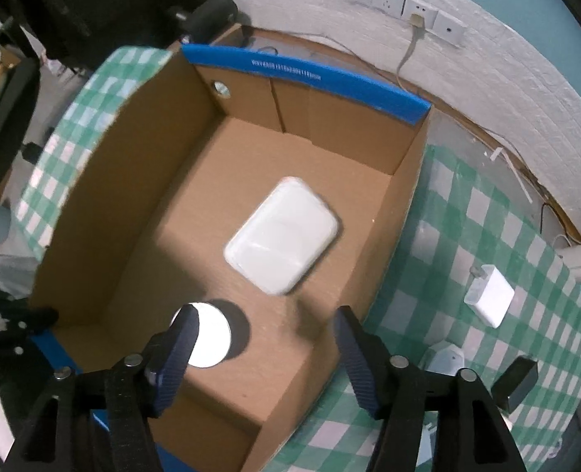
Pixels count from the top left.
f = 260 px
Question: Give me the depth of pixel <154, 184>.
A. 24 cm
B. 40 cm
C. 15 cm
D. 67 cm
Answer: A. 24 cm

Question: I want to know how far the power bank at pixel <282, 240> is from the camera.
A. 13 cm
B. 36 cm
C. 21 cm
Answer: C. 21 cm

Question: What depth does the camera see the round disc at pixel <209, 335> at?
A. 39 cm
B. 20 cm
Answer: B. 20 cm

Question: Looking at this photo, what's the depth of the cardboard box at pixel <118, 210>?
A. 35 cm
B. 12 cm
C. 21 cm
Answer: C. 21 cm

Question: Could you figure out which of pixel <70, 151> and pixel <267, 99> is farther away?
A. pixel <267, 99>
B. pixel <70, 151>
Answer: B. pixel <70, 151>

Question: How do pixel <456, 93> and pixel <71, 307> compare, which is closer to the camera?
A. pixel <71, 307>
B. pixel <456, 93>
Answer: A. pixel <71, 307>

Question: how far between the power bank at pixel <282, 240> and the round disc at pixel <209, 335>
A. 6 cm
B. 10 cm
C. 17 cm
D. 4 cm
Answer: B. 10 cm

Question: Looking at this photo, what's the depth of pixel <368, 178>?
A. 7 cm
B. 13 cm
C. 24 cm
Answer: C. 24 cm

